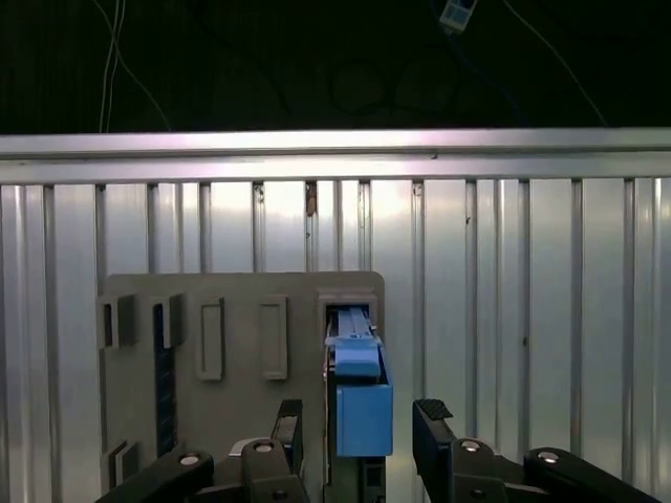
1. Tell me which of the point at [523, 20] and the point at [352, 483] is more distant from the lens.
point at [523, 20]
2. Which is at less depth: the point at [123, 74] or the point at [166, 162]?
point at [166, 162]
3. How long would a straight line from the point at [523, 20] to the point at [352, 483] be? (in millimetres) Roughly is fine. Leave out the unit.
1294
4. How far does the camera sit from the point at [657, 289]? (in millimetres) Roughly is fine. Leave out the unit.
313
